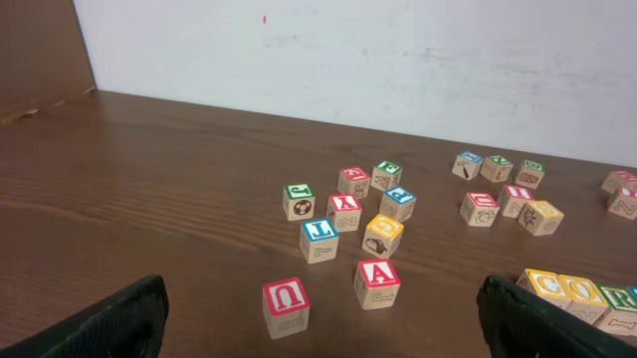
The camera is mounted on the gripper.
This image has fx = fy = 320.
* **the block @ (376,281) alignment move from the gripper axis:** 0.047m to the right, 0.124m down
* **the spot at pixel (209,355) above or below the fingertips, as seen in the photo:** below
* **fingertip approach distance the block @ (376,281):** 0.135m
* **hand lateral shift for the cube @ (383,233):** 0.063m to the right
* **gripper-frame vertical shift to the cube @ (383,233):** 0.118m down
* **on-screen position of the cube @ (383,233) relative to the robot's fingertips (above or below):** above
